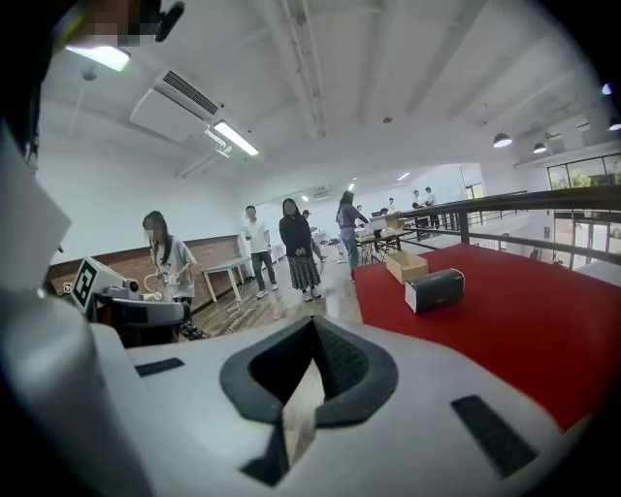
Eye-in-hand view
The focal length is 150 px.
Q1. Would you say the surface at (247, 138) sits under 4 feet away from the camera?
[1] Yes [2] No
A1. 2

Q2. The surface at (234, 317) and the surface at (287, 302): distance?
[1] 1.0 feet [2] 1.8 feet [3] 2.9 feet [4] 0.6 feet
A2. 3

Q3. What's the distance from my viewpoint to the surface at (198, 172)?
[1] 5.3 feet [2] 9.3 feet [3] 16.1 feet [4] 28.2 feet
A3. 2

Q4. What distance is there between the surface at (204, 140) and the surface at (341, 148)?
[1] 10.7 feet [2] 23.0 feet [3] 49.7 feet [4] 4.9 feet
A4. 1

